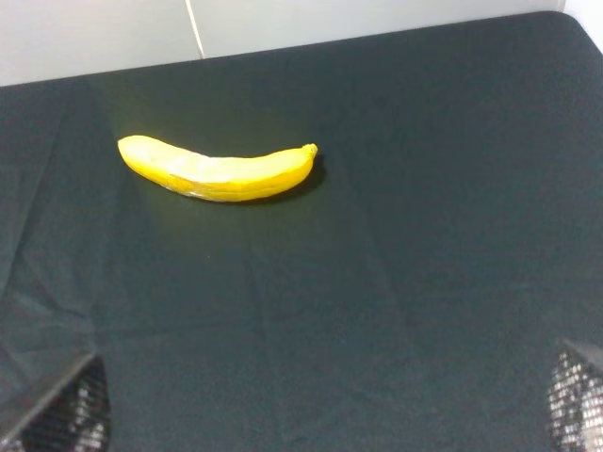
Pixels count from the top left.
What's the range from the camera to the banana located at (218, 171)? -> 492 mm.
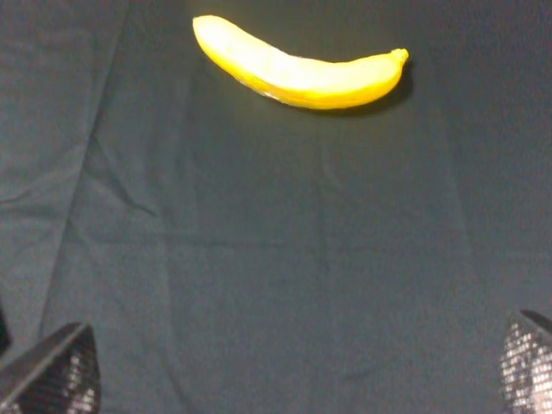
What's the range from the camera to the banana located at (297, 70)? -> 423 mm.
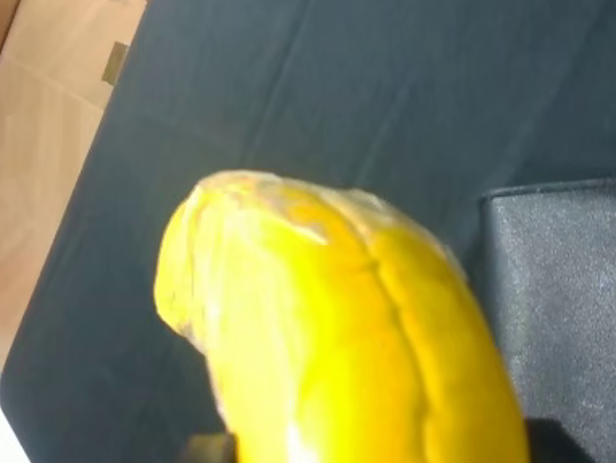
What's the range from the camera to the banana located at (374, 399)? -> 90 mm.
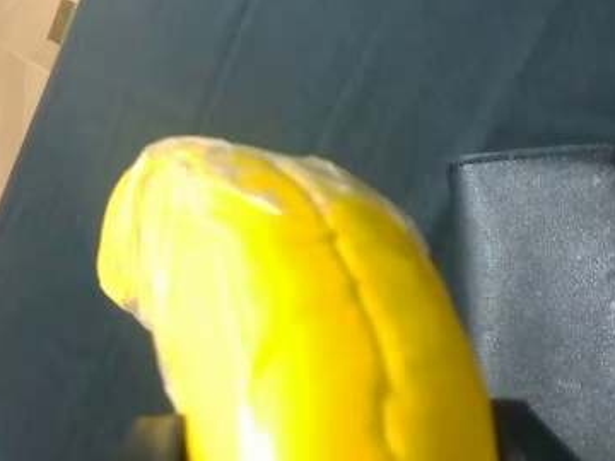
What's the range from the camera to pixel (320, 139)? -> 457 mm.
